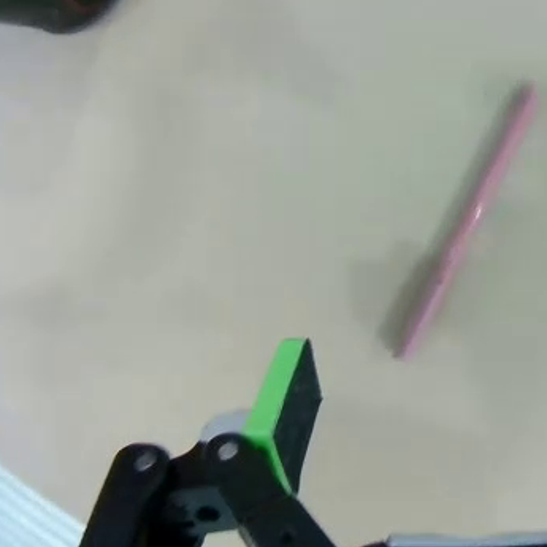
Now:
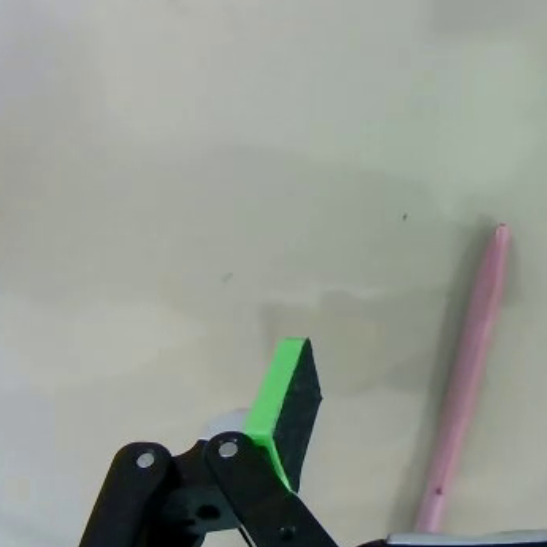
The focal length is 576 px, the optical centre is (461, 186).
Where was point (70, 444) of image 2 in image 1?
[135, 201]
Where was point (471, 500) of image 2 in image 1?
[457, 310]
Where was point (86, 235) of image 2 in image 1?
[236, 25]
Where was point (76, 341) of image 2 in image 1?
[189, 106]
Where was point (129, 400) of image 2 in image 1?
[213, 163]
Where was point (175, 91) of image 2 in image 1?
out of view
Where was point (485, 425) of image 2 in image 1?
[485, 241]
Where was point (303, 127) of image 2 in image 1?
out of view
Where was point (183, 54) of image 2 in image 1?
out of view
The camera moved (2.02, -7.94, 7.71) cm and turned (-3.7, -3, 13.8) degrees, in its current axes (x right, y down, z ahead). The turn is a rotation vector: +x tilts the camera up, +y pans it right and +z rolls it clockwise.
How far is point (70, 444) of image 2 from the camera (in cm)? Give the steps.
In image 1: (135, 201)
Lens distortion: too large to triangulate
Depth ~ 18.1 cm
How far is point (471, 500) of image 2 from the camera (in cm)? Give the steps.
In image 1: (457, 310)
Lens distortion: too large to triangulate
Depth ~ 19.5 cm
